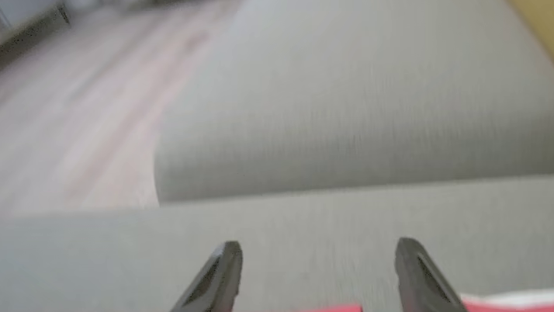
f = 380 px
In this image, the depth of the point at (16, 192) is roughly 1.2 m.
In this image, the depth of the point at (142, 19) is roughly 2.5 m.
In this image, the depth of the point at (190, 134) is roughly 0.5 m.
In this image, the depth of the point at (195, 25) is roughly 2.1 m.
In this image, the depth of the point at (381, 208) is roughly 0.3 m.
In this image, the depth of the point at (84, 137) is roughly 1.4 m.
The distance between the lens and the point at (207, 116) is 0.5 m.
